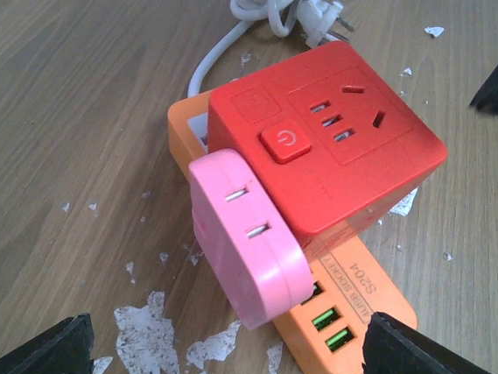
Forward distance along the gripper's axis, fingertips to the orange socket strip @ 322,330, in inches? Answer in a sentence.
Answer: The orange socket strip @ 322,330 lies ahead of the gripper tips, along the gripper axis, by 1.4 inches.
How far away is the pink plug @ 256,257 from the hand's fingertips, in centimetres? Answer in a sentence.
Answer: The gap between the jaw tips and the pink plug @ 256,257 is about 2.4 centimetres.
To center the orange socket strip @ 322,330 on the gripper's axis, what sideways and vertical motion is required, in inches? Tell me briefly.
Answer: It's 1.6 inches to the right and 1.3 inches down.
